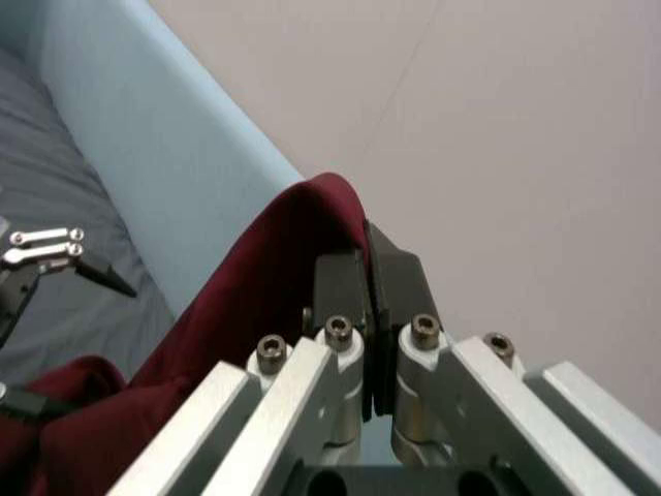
Camera-to-point at x=599, y=135 range (cm)?
=> 59.1 cm.
Camera-to-point at x=592, y=87 range (cm)?
=> 59.7 cm.
Camera-to-point at x=602, y=305 range (cm)?
=> 59.0 cm.
Camera-to-point at x=179, y=228 range (cm)?
=> 85.2 cm.
Camera-to-point at x=272, y=136 range (cm)?
=> 91.6 cm.
Camera-to-point at x=609, y=53 range (cm)?
=> 58.5 cm.
camera to the point at x=380, y=213 distance pls
Answer in cm.
=> 77.6 cm.
